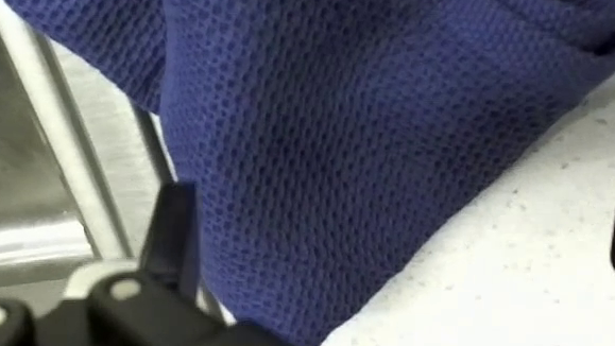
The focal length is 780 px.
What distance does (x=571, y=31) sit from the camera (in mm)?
245

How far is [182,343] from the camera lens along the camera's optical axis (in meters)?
0.099

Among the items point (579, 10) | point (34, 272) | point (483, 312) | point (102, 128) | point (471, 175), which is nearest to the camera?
point (579, 10)

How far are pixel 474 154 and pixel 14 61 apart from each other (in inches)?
7.28

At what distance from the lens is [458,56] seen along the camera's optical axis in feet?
0.852

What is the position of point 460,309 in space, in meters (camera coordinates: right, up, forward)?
(0.068, -0.061, 0.356)

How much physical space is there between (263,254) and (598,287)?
152mm

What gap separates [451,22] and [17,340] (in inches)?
7.51

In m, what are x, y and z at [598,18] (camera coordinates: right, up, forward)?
(0.090, 0.048, 0.243)

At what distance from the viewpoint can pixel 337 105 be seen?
0.919 feet

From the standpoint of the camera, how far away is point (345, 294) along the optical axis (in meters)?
0.305

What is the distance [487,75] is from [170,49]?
0.108 metres

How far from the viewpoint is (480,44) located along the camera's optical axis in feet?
0.830

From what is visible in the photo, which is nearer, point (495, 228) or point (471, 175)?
point (471, 175)

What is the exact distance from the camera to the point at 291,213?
28.8 centimetres

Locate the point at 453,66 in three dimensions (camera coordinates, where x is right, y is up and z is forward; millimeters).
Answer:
(49, 36, 262)

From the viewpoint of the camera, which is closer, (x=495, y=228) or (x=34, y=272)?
(x=495, y=228)

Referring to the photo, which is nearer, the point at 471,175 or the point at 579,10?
the point at 579,10

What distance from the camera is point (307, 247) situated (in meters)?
0.293

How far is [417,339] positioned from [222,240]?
0.127 metres

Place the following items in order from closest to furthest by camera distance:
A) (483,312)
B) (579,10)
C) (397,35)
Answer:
1. (579,10)
2. (397,35)
3. (483,312)

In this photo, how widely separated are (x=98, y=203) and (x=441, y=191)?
149 millimetres

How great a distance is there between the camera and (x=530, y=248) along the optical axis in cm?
33.6
